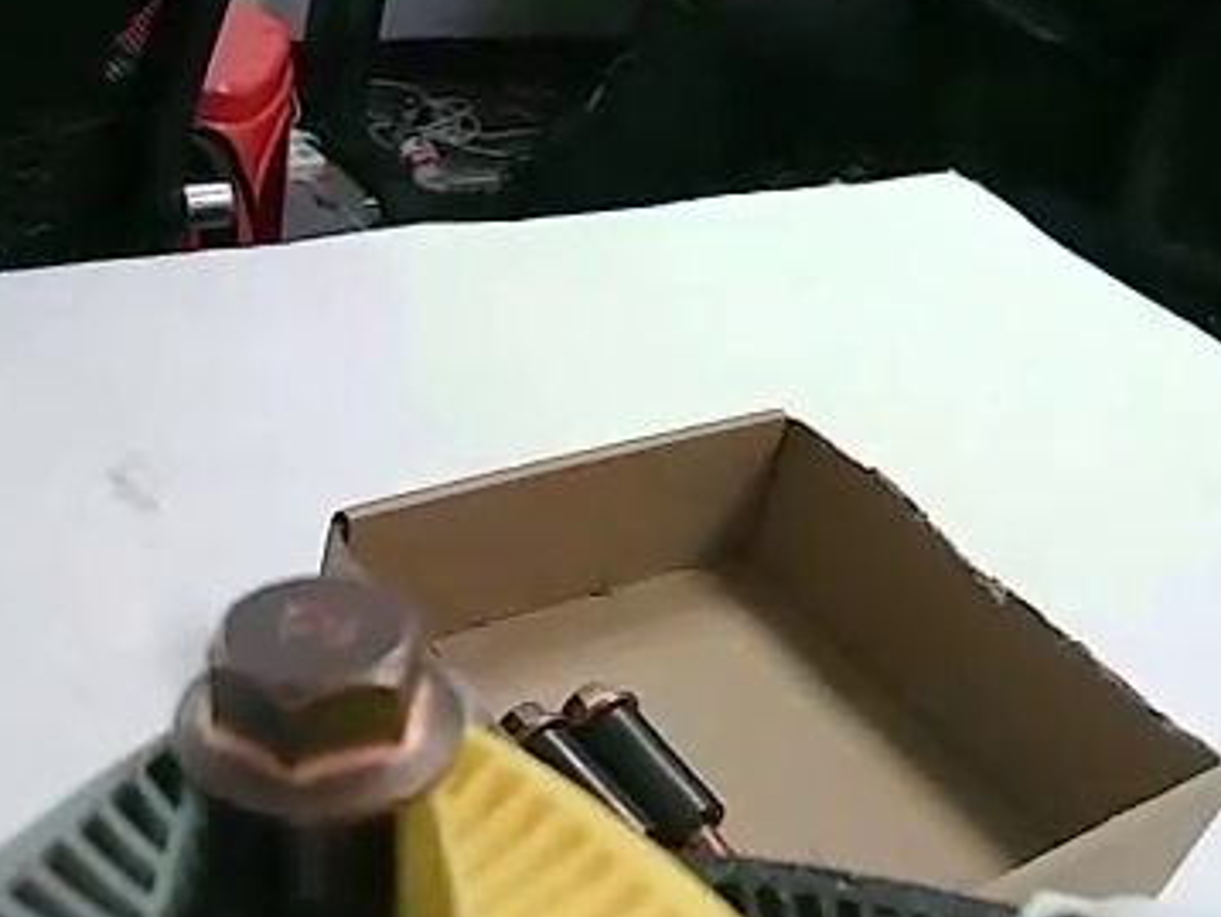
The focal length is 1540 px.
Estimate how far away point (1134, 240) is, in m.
1.465
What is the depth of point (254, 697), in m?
0.114
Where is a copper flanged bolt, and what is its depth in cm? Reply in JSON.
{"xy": [318, 717], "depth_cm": 11.2}
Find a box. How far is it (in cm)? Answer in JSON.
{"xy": [888, 717], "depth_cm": 40.4}
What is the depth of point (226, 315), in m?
0.505
